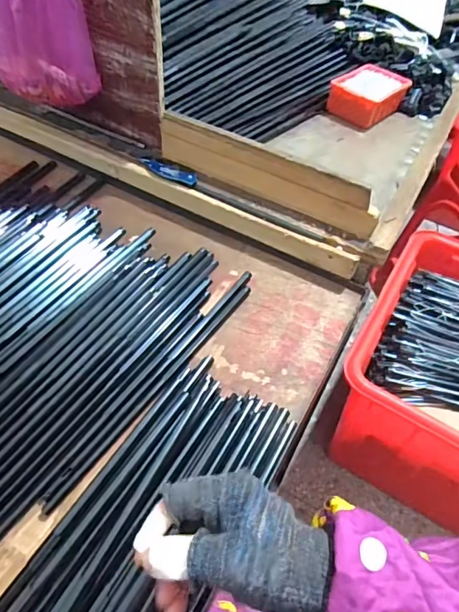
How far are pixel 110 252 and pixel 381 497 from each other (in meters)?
0.87

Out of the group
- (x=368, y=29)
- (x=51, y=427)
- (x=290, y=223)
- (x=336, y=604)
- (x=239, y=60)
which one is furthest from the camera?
(x=368, y=29)

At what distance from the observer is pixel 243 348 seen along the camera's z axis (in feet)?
1.74

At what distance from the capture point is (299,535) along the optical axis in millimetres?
279

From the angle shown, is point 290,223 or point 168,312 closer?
point 168,312

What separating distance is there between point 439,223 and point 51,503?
5.729 feet

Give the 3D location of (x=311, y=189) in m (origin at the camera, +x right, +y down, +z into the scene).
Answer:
(0.108, -0.153, 0.600)

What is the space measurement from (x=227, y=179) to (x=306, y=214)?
126 millimetres

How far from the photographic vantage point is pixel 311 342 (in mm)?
541

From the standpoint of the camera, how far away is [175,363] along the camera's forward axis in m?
0.51

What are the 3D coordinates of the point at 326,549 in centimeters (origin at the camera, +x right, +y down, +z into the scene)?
(5.9, 14.8, 27.7)

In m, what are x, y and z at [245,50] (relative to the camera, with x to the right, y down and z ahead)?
(0.028, -0.447, 0.798)

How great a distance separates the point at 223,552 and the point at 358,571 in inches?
3.03

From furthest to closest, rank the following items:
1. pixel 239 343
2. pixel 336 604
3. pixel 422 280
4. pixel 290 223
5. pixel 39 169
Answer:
pixel 422 280, pixel 39 169, pixel 290 223, pixel 239 343, pixel 336 604

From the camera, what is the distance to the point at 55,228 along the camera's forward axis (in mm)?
595

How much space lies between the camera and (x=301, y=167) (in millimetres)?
594

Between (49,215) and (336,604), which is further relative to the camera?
(49,215)

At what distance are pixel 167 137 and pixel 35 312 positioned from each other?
32.0 centimetres

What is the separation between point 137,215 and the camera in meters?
0.67

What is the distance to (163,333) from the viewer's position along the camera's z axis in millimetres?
522

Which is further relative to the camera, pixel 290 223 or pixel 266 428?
pixel 290 223

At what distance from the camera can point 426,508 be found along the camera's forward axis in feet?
3.35

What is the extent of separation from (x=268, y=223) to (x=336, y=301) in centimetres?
13.7
